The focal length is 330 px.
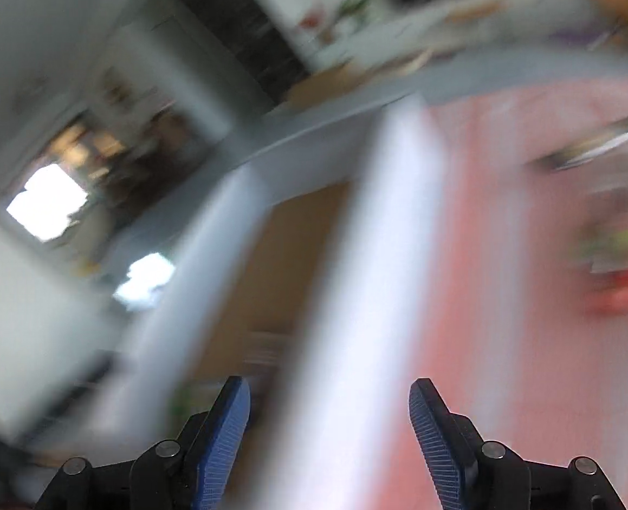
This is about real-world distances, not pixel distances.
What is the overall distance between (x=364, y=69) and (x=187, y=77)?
211.3 centimetres

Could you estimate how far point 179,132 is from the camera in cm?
389.7

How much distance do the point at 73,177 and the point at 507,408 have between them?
15.960 feet

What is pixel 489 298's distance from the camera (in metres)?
0.23

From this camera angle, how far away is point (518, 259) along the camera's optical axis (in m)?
0.24

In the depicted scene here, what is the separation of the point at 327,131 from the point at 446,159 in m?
0.15

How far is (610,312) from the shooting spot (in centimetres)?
16.1

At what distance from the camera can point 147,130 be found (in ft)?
12.66

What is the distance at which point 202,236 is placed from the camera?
0.49 m

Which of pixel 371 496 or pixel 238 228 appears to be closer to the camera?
pixel 371 496

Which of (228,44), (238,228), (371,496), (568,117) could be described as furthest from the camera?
(228,44)

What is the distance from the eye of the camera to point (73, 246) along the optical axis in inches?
133.78

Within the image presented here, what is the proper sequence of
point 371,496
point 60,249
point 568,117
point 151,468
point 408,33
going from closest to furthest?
point 151,468
point 371,496
point 568,117
point 408,33
point 60,249

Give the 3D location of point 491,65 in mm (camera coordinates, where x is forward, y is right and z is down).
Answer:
(1629, 1070, -1228)

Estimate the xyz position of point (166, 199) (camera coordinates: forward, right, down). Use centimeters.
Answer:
(397.0, -188.1, -75.1)

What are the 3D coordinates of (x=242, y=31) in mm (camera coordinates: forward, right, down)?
(2719, -711, -2232)

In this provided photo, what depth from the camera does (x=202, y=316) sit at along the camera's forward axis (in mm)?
442

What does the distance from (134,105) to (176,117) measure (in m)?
0.65

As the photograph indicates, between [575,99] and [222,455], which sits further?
[575,99]

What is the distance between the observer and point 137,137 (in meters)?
3.90

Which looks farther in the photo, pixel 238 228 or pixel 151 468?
pixel 238 228

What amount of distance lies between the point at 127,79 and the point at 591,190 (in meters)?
4.61

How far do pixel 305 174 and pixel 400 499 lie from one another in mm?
416
